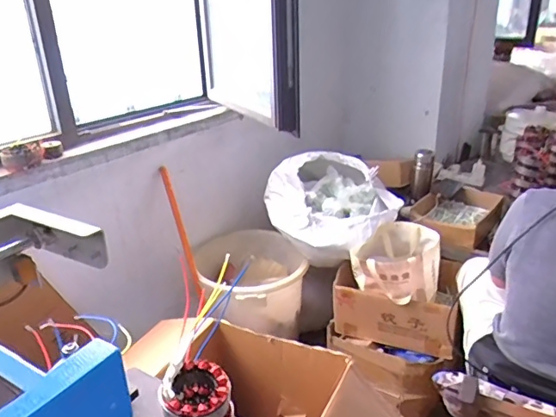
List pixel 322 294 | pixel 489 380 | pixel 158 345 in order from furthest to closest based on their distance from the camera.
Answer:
pixel 322 294 > pixel 158 345 > pixel 489 380

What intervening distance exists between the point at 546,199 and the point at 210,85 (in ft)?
3.79

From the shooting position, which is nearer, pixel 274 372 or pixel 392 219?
pixel 274 372

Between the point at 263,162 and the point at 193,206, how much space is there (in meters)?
0.34

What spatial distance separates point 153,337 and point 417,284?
76.6 centimetres

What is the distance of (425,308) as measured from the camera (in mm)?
1350

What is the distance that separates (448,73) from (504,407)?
5.423 ft

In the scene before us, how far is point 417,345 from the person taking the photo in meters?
1.43

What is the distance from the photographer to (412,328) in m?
1.41

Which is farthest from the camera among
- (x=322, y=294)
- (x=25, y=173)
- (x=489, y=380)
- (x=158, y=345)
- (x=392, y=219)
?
(x=322, y=294)

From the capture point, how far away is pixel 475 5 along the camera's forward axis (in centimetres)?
208.5

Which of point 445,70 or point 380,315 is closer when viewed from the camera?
point 380,315

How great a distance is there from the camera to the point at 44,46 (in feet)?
4.14

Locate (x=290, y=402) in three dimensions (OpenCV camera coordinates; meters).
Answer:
(0.033, 0.517, 1.293)

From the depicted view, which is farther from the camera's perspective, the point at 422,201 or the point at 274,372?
the point at 422,201

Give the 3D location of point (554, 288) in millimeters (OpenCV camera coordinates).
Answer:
(530, 152, 929)

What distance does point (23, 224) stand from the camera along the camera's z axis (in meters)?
0.53

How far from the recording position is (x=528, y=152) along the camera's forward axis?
4.930 feet

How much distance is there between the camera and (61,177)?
1.29 m

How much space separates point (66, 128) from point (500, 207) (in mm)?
1394

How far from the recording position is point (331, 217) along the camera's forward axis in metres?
1.56

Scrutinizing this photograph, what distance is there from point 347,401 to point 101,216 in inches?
33.82

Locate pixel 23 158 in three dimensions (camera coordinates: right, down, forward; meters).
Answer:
(-0.629, -0.124, 1.200)
